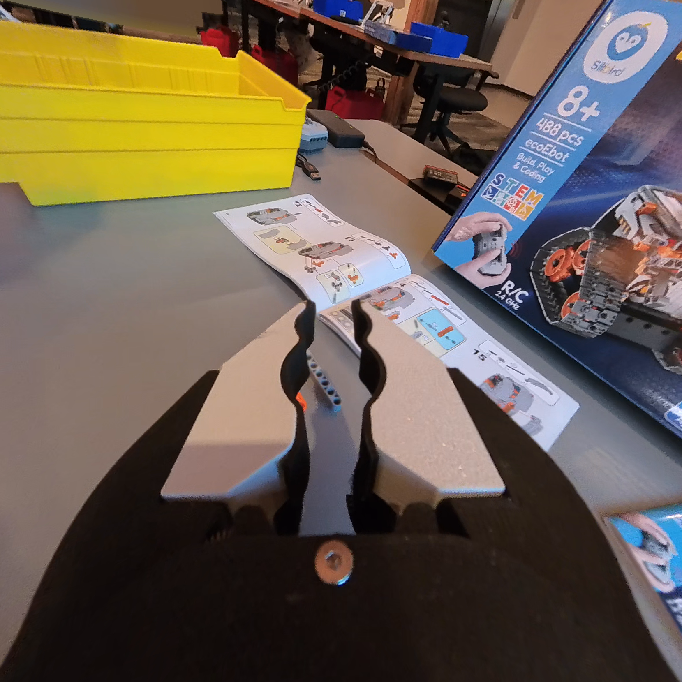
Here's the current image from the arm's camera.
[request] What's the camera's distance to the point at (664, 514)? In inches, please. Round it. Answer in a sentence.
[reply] In camera coordinates, the point at (664, 514) has a depth of 8 in.
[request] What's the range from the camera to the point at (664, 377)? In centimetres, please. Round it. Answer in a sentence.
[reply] The camera is separated from the point at (664, 377) by 23 cm.
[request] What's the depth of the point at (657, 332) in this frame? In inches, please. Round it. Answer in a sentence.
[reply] The point at (657, 332) appears at a camera distance of 9 in.
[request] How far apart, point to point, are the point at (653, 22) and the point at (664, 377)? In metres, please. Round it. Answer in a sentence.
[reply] A straight line from the point at (653, 22) to the point at (664, 377) would be 0.25 m long.
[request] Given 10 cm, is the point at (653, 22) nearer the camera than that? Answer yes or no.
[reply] No
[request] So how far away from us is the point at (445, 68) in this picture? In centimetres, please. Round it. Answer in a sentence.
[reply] The distance between the lens and the point at (445, 68) is 195 cm.
